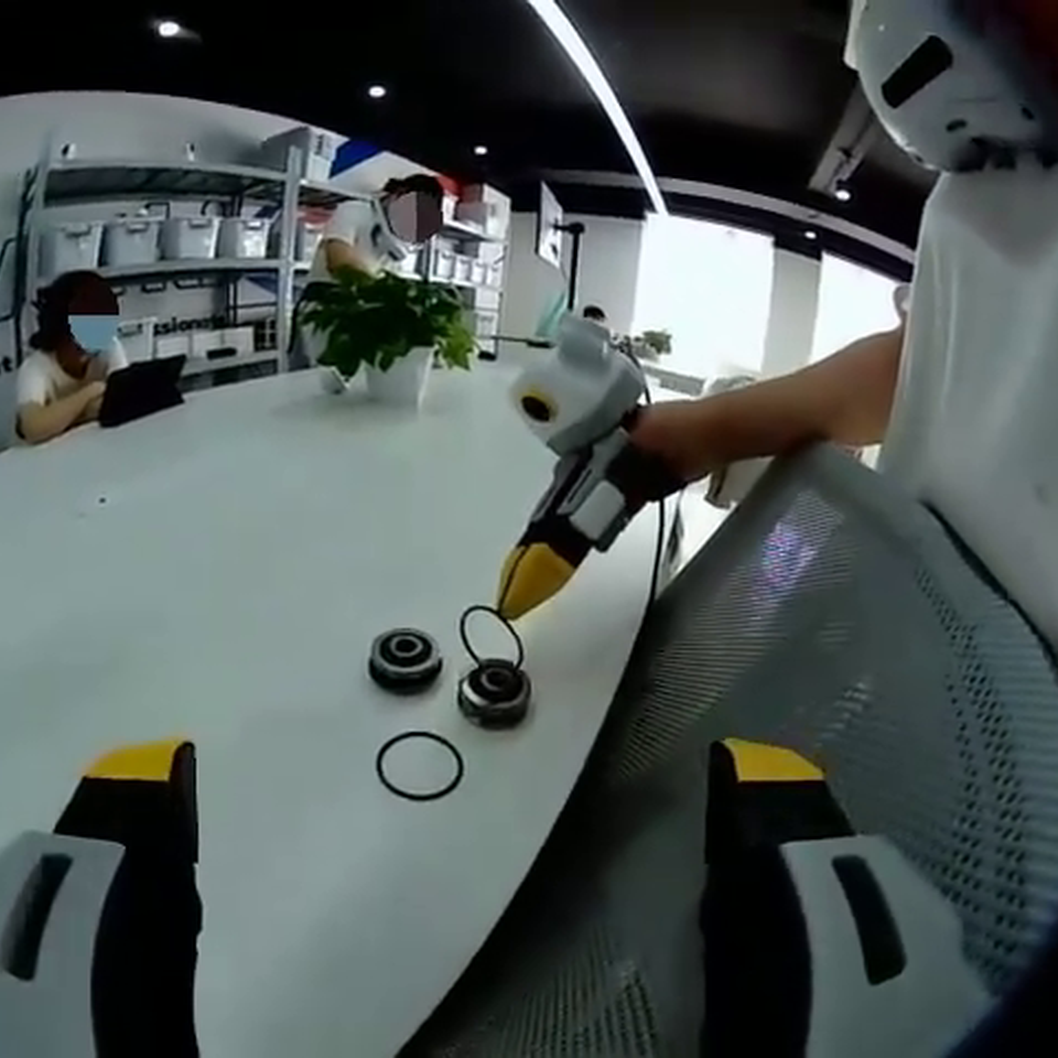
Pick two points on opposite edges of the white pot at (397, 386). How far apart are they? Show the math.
Physical size ≈ 13.2 cm
Edge pixels: (366, 378), (428, 378)
Size in pixels = 428 − 366 = 62 px
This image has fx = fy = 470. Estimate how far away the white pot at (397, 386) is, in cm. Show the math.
Distance from the camera = focal length × physical size ÷ size in pixels = 470 × 13.2 ÷ 62 = 100.1 cm
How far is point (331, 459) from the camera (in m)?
0.62
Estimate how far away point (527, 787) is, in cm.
21.3
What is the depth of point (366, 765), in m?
0.22
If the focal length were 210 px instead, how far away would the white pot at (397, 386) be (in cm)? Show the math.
Distance from the camera = focal length × physical size ÷ size in pixels = 210 × 13.2 ÷ 62 = 44.7 cm
